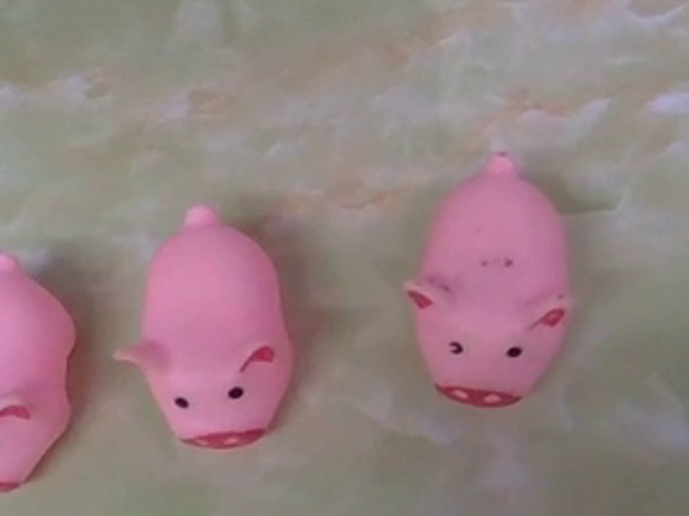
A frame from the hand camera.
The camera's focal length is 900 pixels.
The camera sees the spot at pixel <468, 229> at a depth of 18.2 centimetres.
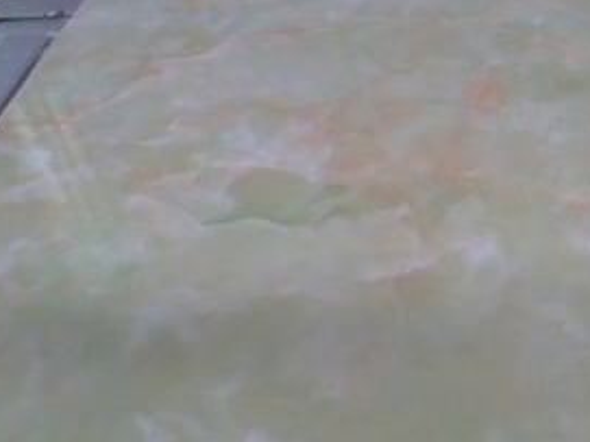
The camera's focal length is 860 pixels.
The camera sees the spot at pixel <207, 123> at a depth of 31.9 centimetres.
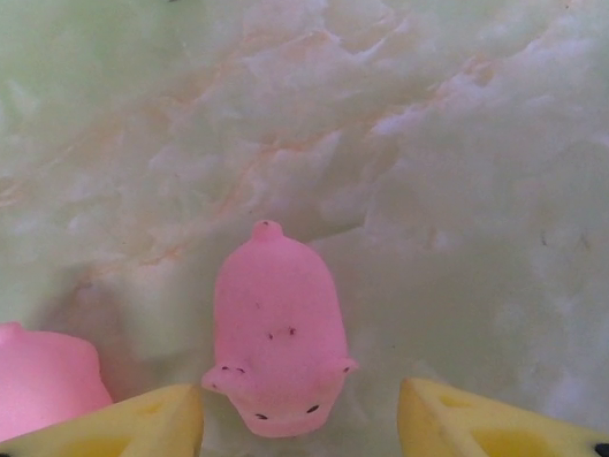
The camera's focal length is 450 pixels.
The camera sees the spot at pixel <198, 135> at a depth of 13.2 centimetres.
